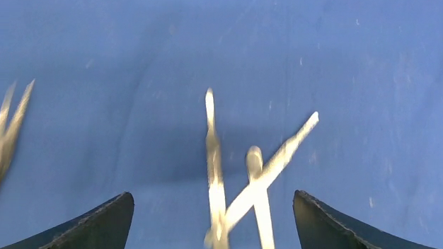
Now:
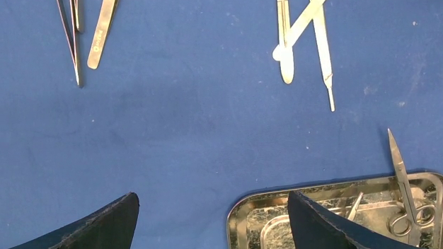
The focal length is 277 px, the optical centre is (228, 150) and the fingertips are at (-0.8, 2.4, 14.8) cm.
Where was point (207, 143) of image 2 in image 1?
out of view
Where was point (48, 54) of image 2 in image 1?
out of view
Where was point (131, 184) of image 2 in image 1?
out of view
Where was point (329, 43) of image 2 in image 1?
[274, 230]
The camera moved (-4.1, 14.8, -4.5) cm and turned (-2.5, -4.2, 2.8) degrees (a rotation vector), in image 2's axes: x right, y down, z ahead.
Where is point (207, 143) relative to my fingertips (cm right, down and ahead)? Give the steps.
Match in image 1: out of view, so can't triangulate
Estimated depth ≈ 26.6 cm
Right of the camera = (x - centre x) × depth / focal length = (207 - 228) × 26.6 / 277 = -2.0 cm
Down from the camera = (y - centre y) × depth / focal length = (143 - 150) × 26.6 / 277 = -0.7 cm
Offset = (right, down, depth) - fingertips = (-2.0, -0.7, 26.6) - (-0.8, 2.4, 14.8) = (-1.2, -3.1, 11.8) cm
Between the fingers? no
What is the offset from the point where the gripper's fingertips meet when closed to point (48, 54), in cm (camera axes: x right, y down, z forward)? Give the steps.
Match in image 1: out of view, so can't triangulate
Estimated depth ≈ 23.6 cm
Right of the camera ≈ -15.6 cm
Down from the camera ≈ -8.2 cm
Offset = (right, down, depth) - fingertips = (-15.6, -8.2, 23.6) - (-0.8, 2.4, 14.8) = (-14.8, -10.6, 8.8) cm
Between the fingers? no
